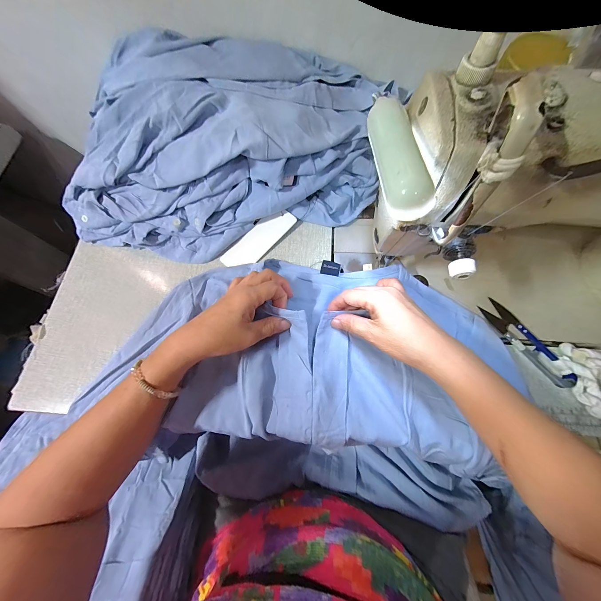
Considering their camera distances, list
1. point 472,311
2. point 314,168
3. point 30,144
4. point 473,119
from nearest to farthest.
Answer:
point 473,119, point 472,311, point 314,168, point 30,144

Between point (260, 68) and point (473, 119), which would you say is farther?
point (260, 68)

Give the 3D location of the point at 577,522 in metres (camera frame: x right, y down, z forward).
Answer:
(0.210, 0.168, 0.193)

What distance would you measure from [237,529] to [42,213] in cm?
83.8

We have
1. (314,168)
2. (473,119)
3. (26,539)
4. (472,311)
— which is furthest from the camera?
(314,168)

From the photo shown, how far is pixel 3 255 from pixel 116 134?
431 mm

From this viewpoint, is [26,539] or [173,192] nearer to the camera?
[26,539]

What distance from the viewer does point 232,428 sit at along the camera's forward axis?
286 mm

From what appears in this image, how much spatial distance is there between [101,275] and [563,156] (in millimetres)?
488

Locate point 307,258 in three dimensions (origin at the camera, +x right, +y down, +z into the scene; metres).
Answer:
(0.010, -0.060, 0.362)

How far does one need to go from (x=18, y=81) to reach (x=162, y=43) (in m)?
0.325

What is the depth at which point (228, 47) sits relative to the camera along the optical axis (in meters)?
0.392

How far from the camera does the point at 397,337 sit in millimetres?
244

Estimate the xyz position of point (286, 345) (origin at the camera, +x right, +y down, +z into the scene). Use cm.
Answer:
(-1.7, 5.4, 30.3)

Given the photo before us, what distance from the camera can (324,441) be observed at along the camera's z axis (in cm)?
28.2

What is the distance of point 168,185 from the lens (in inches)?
14.35

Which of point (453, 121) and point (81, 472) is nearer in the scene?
point (453, 121)

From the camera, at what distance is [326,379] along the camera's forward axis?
28.6 centimetres

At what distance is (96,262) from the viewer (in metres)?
0.375

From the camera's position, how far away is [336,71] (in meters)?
0.408

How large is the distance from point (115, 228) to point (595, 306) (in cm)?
65.7

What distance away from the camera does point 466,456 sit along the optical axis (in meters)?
0.271

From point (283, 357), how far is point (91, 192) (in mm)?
362
